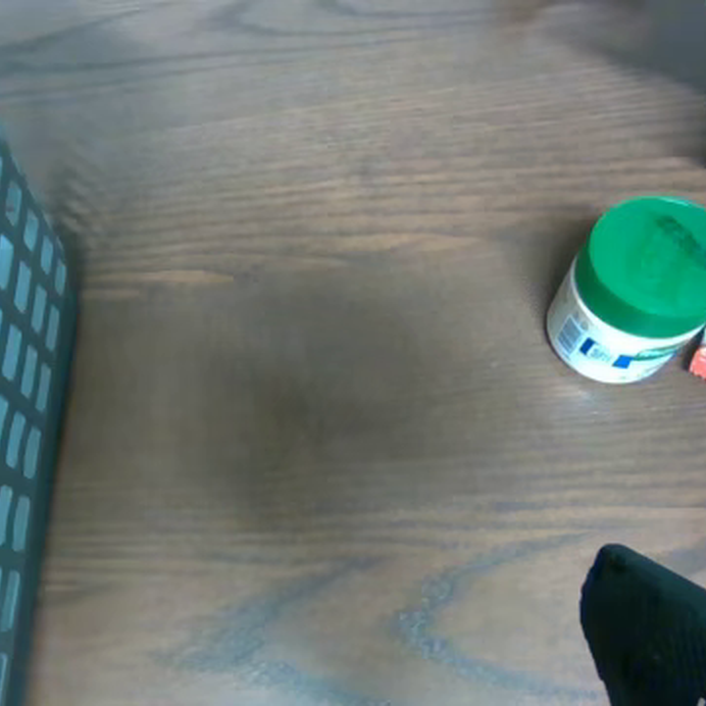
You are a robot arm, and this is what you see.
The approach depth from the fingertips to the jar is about 20.1 cm.
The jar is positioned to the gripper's right.
